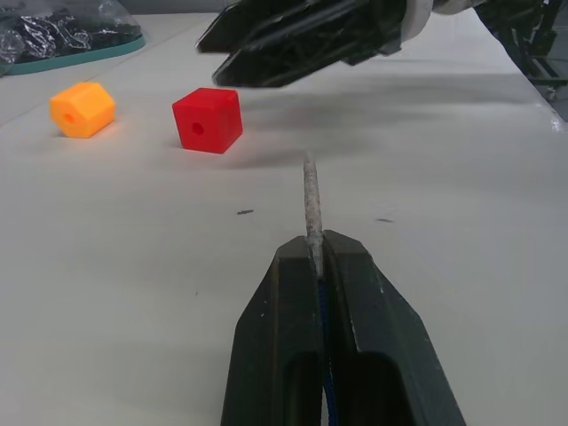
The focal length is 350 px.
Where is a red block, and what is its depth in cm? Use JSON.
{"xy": [208, 114], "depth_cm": 19.1}
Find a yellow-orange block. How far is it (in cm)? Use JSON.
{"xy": [82, 110], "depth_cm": 22.2}
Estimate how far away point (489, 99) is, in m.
0.242
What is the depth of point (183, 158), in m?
0.207
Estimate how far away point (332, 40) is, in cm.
15.6
